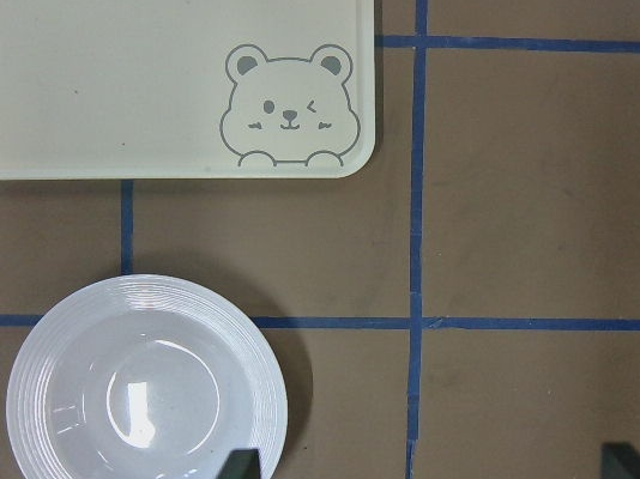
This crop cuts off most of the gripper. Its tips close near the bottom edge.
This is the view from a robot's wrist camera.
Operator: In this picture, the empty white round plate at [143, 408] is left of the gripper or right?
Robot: Left.
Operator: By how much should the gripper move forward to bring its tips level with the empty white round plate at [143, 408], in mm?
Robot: Close to 304 millimetres.
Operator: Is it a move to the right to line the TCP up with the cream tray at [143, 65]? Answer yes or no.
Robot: no
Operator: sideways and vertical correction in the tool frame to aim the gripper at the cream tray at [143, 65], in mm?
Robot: Move the gripper 215 millimetres left and 183 millimetres up.
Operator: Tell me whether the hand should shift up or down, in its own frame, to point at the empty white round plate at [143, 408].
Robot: Move down.
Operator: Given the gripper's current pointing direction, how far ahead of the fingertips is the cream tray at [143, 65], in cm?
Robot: Approx. 32.4 centimetres.
